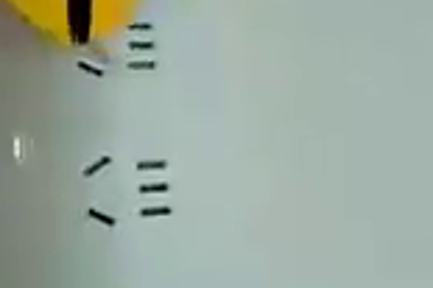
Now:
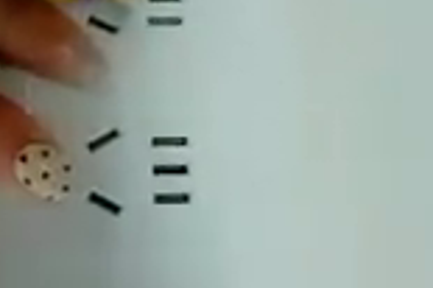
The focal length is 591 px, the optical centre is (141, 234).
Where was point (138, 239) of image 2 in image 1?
[128, 246]
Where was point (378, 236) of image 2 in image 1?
[329, 236]
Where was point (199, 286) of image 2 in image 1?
[183, 285]
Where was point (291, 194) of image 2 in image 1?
[255, 204]
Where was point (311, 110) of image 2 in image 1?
[268, 133]
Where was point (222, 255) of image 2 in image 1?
[200, 257]
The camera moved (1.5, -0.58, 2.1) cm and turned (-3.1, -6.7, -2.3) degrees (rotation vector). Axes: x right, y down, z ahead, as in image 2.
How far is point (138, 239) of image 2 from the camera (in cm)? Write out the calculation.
In image 1: (128, 246)
Lens distortion: small
Without the rotation = (128, 246) rotated by (3.1, 6.7, 2.3) degrees = (197, 215)
Parallax in x = 197 - 138 = 59 px
Pixels from centre = 197 - 141 = 56 px
Depth = (focal length · move right - pixels from centre · move ahead) / parallax = (591 · 1.5 - 56 · 2.1) / 59 = (886.5 - 117.6) / 59 = 768.9 / 59 = 13.0 cm
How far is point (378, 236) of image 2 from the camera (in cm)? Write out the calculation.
In image 1: (329, 236)
Lens distortion: too large to triangulate
Depth by eye ≈ 12.8 cm
